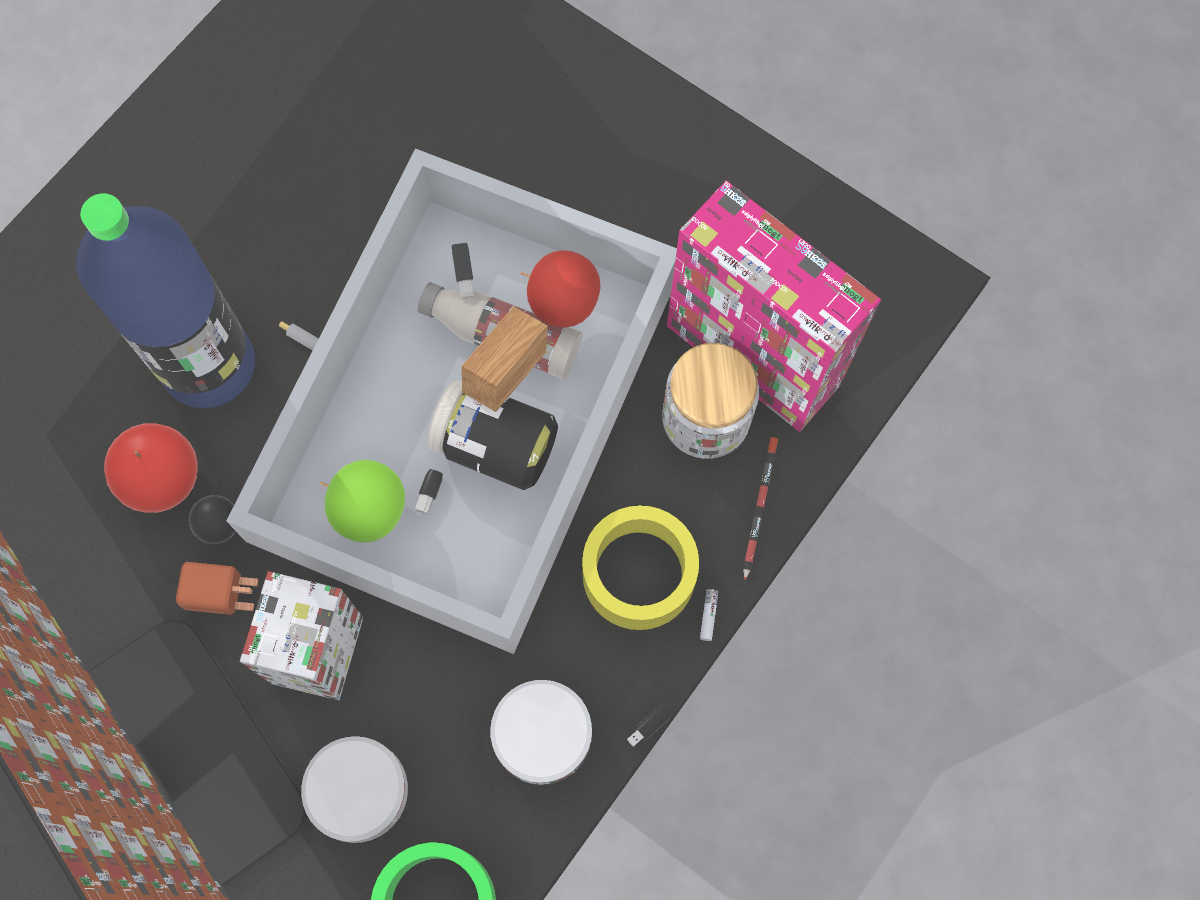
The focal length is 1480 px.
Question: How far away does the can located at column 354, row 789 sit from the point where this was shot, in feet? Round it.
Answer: approx. 4 ft

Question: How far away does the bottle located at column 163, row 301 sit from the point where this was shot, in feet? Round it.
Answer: approx. 4 ft

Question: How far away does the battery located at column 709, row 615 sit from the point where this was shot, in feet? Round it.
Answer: approx. 4 ft

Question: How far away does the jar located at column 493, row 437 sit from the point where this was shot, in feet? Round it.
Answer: approx. 4 ft

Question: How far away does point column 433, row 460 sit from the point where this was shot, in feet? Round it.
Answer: approx. 4 ft

